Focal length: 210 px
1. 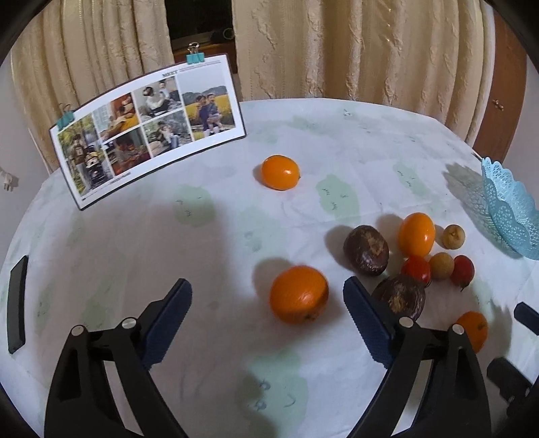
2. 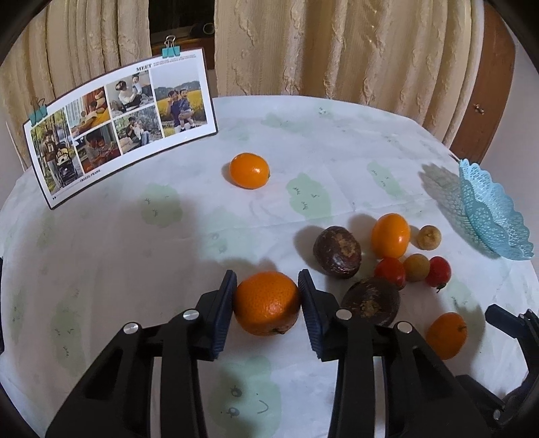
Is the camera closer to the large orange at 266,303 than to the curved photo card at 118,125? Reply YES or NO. YES
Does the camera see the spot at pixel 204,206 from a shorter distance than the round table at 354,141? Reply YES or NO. YES
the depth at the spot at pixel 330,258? 13.9 centimeters
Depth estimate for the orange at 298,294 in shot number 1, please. 11.0 centimeters
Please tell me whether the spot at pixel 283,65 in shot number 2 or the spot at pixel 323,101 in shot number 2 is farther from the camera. the spot at pixel 283,65 in shot number 2
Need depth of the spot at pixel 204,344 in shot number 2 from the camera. 6.6 centimeters
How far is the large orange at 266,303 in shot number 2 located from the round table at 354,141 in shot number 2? 30.1 centimeters
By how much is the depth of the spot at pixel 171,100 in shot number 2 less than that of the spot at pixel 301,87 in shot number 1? 26.3 centimeters
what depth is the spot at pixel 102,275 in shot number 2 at 13.4 centimeters
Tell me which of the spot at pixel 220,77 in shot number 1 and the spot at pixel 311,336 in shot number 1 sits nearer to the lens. the spot at pixel 311,336 in shot number 1
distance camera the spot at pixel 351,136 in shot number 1 29.8 centimeters
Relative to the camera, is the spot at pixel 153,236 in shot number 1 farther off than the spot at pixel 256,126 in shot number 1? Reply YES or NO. NO
